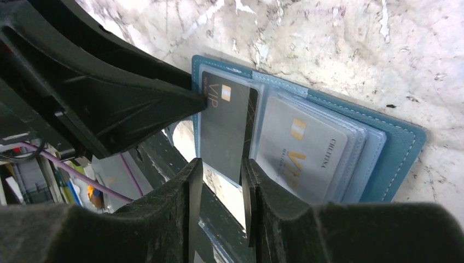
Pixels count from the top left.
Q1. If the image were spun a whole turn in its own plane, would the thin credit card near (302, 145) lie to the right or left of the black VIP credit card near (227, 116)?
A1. right

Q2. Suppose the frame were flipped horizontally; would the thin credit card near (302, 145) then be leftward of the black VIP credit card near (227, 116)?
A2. yes

